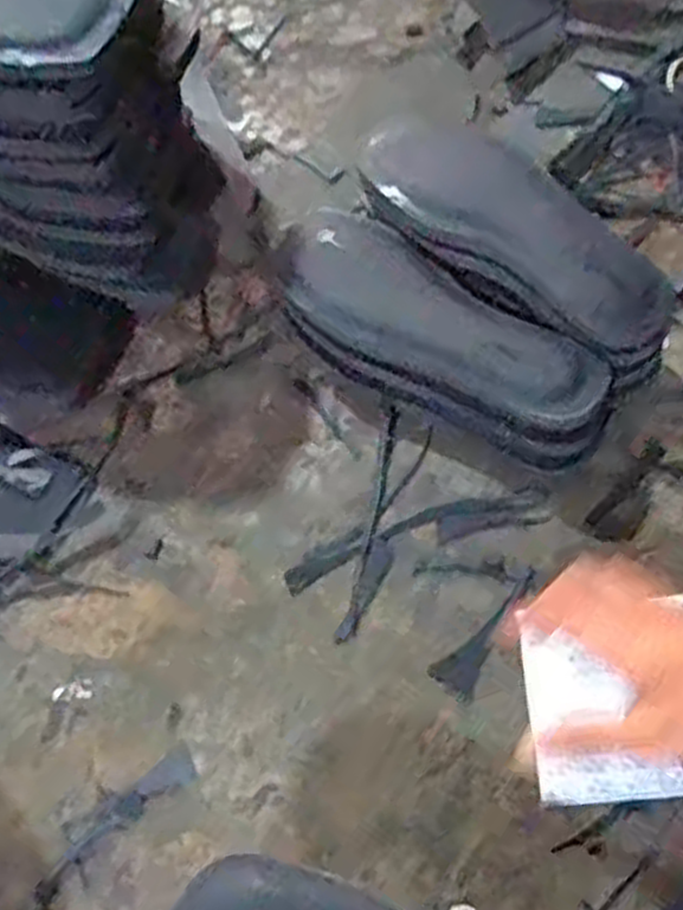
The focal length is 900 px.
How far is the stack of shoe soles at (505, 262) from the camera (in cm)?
62.4
